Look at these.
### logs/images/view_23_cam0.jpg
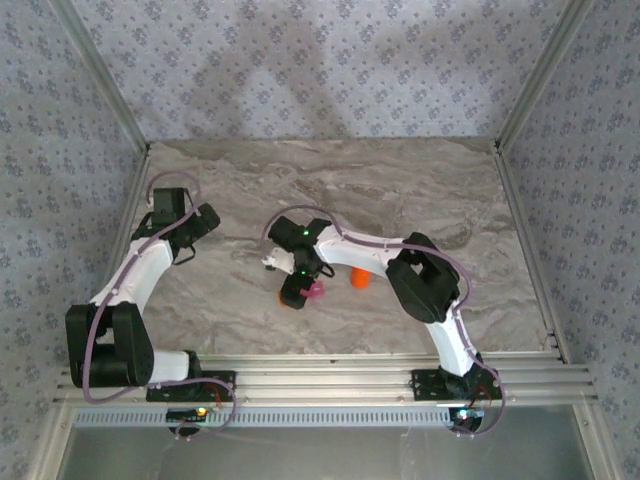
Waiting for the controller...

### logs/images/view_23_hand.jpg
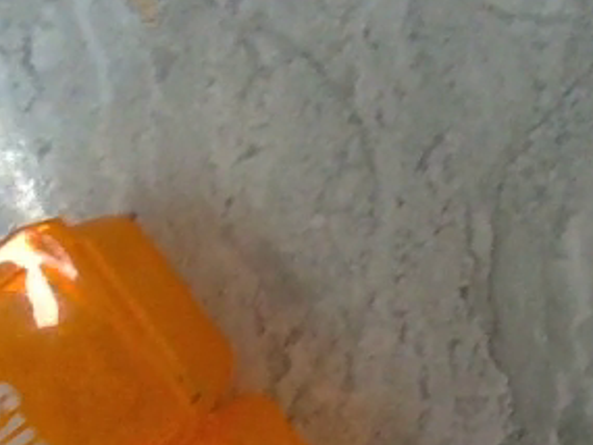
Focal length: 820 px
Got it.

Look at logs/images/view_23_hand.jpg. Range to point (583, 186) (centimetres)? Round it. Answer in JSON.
{"value_cm": 10}

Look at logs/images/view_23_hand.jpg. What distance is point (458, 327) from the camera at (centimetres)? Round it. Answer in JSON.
{"value_cm": 10}

